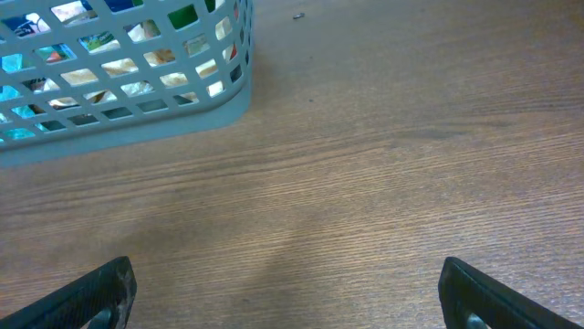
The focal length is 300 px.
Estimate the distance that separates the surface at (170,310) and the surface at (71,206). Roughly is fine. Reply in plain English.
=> The surface at (170,310) and the surface at (71,206) sit about 0.16m from each other.
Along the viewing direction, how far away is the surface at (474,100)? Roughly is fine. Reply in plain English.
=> Judging by eye, the surface at (474,100) is 0.27m from the camera.
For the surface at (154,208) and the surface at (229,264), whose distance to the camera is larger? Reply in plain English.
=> Of the surface at (154,208) and the surface at (229,264), the one with the larger depth is the surface at (154,208).
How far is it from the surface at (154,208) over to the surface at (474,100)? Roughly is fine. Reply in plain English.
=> Measured in 3D, the distance from the surface at (154,208) to the surface at (474,100) is 0.31m.
